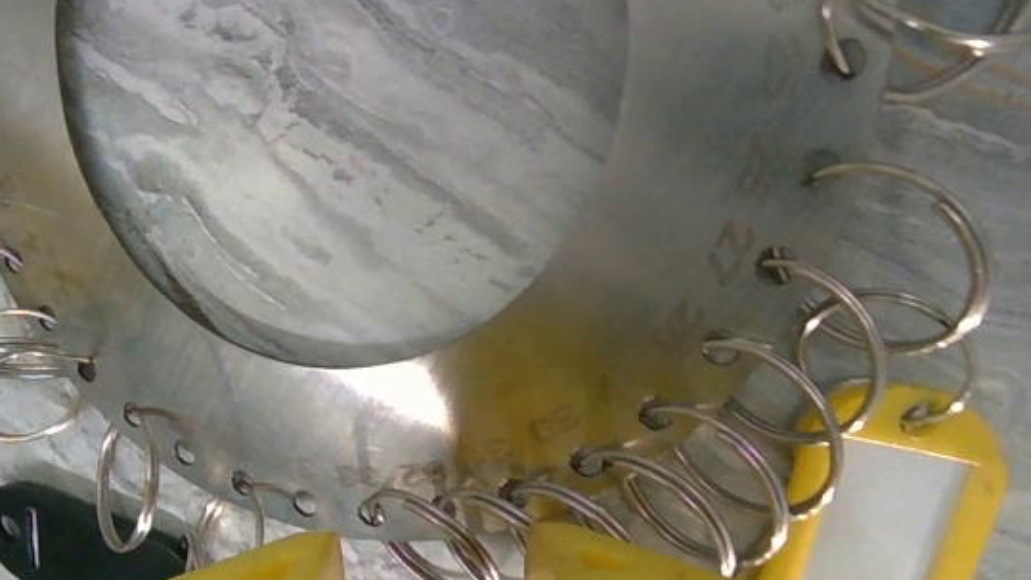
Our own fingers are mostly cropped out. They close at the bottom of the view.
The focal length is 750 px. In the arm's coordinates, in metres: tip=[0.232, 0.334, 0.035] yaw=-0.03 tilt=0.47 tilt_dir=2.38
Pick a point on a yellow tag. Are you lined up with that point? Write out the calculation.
Yellow tag: pixel (884, 519)
Spot straight below the gripper: (466, 520)
Gap right in the image ≈ 0.053 m
Gap up in the image ≈ 0.005 m
Image right, in the arm's axes = (cos(yaw), sin(yaw)) = (cos(-0.03), sin(-0.03)) = (1.000, -0.030)
Image up, in the arm's axes = (-sin(yaw), cos(yaw)) = (0.030, 1.000)
Move = gap right × image right + gap up × image up = 0.053 × (1.000, -0.030) + 0.005 × (0.030, 1.000) = (0.053, 0.003) m
Target = tip + move = (0.232, 0.334) + (0.053, 0.003) = (0.285, 0.337) m
Length of the move = √(0.053² + 0.003²) = 0.053 m
Lined up (within 0.02 m)? 0.053 ≥ 0.02, so no
